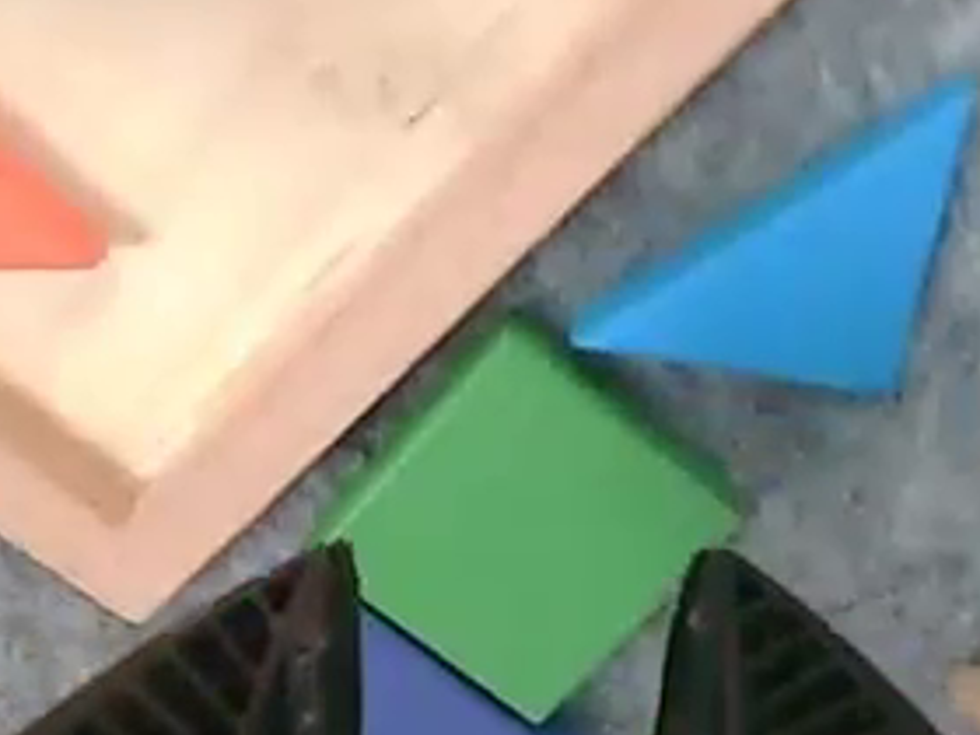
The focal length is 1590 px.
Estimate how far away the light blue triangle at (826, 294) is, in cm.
17.5
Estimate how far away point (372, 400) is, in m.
0.176
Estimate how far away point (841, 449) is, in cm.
18.6
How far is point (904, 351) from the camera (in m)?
0.172
